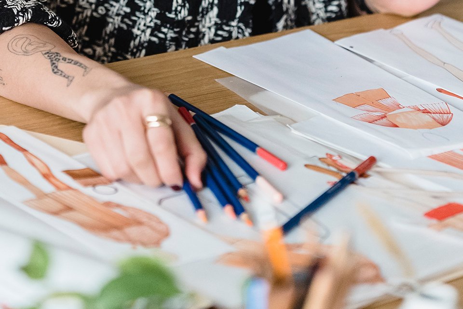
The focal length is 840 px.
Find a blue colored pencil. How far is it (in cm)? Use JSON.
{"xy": [231, 133], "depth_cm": 91.3}
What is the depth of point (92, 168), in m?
0.860
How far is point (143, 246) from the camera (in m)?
0.748
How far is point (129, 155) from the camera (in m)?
0.813
